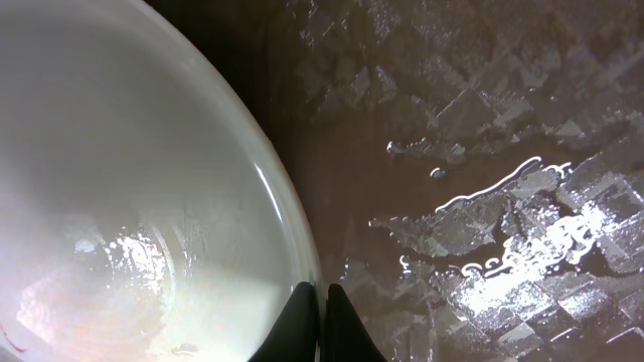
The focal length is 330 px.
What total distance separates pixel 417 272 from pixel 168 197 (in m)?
0.09

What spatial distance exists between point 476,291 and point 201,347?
0.10 meters

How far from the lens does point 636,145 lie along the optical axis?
0.09 m

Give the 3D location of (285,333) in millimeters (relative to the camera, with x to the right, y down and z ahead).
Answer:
(-7, 31, 65)

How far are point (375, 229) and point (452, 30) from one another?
61 mm

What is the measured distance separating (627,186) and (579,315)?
0.05 meters

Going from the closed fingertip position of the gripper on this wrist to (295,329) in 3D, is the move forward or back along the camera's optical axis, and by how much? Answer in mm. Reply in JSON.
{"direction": "back", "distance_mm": 28}

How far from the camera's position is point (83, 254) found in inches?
4.78

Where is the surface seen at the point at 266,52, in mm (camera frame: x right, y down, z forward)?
(-15, -35, 91)

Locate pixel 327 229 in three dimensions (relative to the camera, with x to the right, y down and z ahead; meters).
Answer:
(0.003, 0.016, 0.107)

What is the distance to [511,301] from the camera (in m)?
0.11

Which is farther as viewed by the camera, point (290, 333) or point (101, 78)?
point (101, 78)

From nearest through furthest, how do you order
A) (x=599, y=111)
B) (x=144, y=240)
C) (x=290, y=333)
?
(x=290, y=333) → (x=599, y=111) → (x=144, y=240)

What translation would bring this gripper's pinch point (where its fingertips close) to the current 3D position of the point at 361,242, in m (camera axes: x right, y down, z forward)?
(0.014, -0.014, 0.013)

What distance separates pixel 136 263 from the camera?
0.396ft

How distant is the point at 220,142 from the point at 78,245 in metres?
0.07

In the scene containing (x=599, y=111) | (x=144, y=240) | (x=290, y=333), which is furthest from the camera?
(x=144, y=240)

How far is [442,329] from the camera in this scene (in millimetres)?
116

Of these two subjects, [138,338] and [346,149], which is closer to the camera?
[346,149]

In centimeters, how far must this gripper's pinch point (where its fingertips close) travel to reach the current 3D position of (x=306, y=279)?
1.5

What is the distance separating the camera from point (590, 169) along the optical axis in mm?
92

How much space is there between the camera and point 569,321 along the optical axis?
11.0cm

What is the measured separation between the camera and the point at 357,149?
9.7cm

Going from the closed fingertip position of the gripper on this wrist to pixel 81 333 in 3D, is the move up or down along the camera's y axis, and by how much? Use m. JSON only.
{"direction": "down", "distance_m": 0.027}

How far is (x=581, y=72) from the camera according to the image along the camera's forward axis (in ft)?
0.28

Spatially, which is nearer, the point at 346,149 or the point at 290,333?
the point at 290,333

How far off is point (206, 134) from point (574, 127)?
10.4 centimetres
